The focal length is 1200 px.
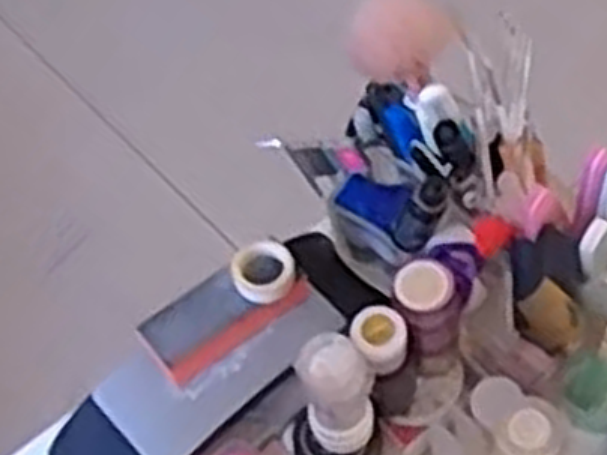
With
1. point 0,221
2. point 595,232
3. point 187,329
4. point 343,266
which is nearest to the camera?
point 595,232

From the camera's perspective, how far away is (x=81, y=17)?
2.365 m

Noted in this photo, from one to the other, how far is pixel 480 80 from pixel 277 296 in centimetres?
17.1

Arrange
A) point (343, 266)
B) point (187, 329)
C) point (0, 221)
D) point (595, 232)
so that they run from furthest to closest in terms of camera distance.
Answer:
1. point (0, 221)
2. point (343, 266)
3. point (187, 329)
4. point (595, 232)

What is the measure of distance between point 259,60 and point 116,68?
0.950 ft

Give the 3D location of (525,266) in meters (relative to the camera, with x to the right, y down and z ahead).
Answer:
(0.120, 0.021, 0.643)

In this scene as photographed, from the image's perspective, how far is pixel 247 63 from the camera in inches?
97.83

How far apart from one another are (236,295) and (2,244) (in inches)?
72.68

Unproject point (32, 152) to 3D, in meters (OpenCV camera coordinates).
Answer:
(-0.539, -0.151, 2.442)

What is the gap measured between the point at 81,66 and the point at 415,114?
5.883ft

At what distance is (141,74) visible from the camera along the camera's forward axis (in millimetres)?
2438

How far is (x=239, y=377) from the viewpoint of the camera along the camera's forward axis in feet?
2.317

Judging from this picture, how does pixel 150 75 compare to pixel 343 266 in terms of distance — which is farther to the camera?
pixel 150 75

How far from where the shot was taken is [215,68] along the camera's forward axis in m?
2.473

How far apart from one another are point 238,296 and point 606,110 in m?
1.842

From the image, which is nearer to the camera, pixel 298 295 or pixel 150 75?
pixel 298 295

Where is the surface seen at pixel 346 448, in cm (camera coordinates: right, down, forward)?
(2.4, 12.2, 66.3)

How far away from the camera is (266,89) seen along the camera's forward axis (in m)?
2.510

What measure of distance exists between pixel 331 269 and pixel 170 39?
1.714 m

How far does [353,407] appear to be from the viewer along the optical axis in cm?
64.3

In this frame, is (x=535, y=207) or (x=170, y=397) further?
(x=170, y=397)

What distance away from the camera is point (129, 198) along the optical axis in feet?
8.215

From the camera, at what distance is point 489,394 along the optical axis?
2.259 feet
